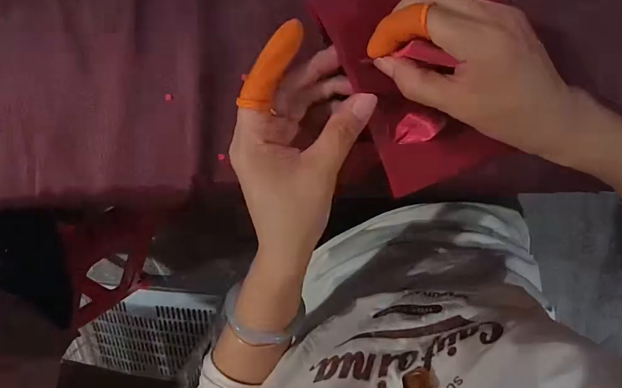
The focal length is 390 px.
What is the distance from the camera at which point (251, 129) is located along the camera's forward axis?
21.6 cm

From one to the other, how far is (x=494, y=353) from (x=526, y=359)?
0.02 meters

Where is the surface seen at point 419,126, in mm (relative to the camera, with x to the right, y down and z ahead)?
(67, -41, 228)

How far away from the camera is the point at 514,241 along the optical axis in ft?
1.40

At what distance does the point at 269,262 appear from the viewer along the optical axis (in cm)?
25.5

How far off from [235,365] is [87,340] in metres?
1.29

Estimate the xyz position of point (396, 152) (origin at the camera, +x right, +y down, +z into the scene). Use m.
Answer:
(0.055, -0.027, 0.241)

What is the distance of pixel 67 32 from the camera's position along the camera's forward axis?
25.8 cm

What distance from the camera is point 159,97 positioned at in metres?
0.26

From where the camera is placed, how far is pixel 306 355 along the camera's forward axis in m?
0.30

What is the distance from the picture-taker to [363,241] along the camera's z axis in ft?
1.52

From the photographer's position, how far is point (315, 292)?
17.09 inches

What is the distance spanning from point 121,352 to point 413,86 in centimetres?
144.3

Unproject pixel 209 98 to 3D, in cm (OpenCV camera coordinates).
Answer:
(-7.0, -6.8, 25.9)

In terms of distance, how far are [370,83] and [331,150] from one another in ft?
0.15

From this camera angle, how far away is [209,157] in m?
0.27
